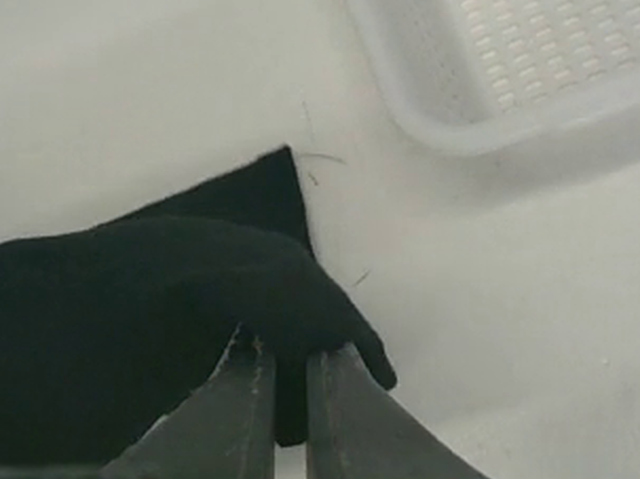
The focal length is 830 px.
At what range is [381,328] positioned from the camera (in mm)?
439

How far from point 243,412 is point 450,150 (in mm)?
262

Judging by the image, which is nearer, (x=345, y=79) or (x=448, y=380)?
(x=448, y=380)

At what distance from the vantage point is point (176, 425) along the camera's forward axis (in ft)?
0.303

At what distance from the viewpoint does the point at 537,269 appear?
420mm

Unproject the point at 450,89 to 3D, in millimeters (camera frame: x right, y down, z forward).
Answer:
(67, -77, 426)

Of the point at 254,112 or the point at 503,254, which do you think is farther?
the point at 254,112

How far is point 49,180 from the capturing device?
21.47 inches

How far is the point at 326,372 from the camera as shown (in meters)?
0.111

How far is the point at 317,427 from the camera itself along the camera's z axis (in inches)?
3.72

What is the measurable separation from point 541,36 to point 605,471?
229 millimetres

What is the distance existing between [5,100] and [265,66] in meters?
0.202

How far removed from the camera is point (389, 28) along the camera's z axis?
37.7 cm

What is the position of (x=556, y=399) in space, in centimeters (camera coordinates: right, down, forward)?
(11.4, 7.7, 40.0)

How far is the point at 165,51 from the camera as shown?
0.542 metres

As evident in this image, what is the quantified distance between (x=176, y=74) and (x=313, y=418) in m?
0.463
